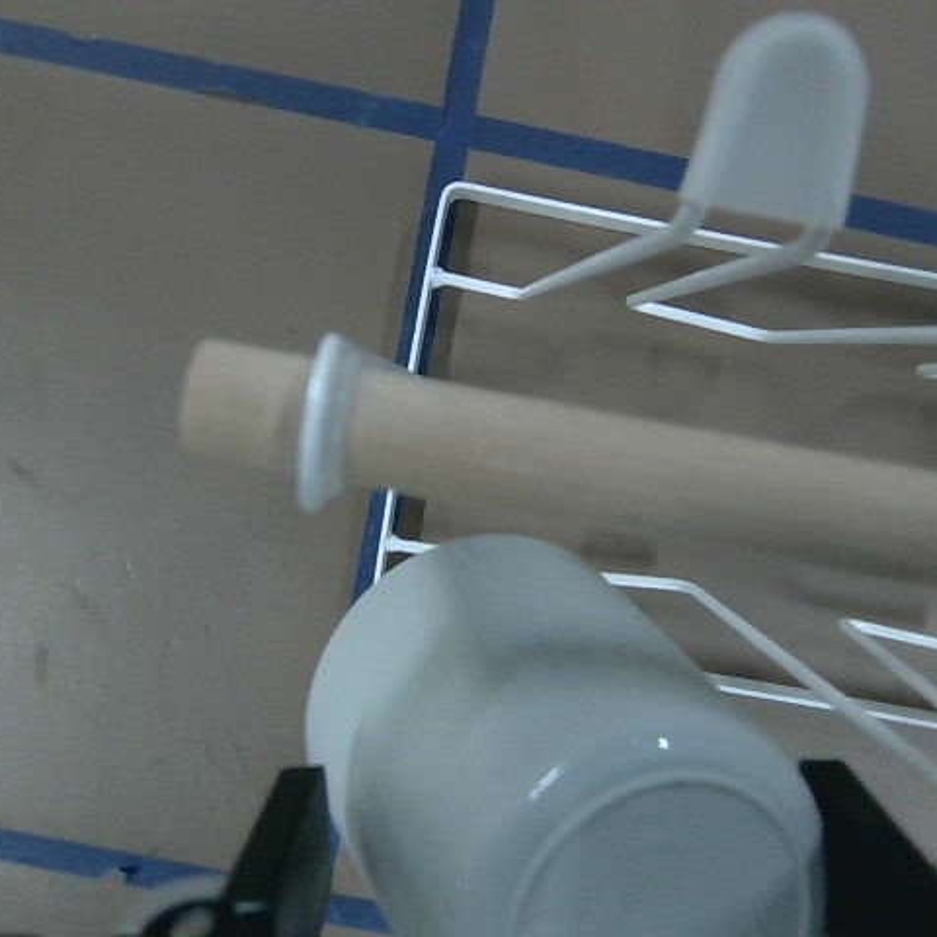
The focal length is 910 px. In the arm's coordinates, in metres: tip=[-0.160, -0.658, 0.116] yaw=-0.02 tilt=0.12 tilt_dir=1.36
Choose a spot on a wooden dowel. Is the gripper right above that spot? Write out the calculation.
Wooden dowel: at (422, 438)
Spot straight below the gripper: (556, 795)
Gap right in the picture: about -0.018 m
Gap up in the picture: about 0.061 m
Picture right, in the arm's axes = (cos(yaw), sin(yaw)) = (cos(-0.02), sin(-0.02)) = (1.000, -0.020)
Picture up, in the arm's axes = (-sin(yaw), cos(yaw)) = (0.020, 1.000)
Move = gap right * picture right + gap up * picture up = -0.018 * (1.000, -0.020) + 0.061 * (0.020, 1.000) = (-0.017, 0.061) m
Target = tip + move = (-0.160, -0.658) + (-0.017, 0.061) = (-0.177, -0.597) m
Distance to move = sqrt((-0.017)^2 + 0.061^2) = 0.063 m
Lined up (within 0.02 m)? 0.063 >= 0.02, so no
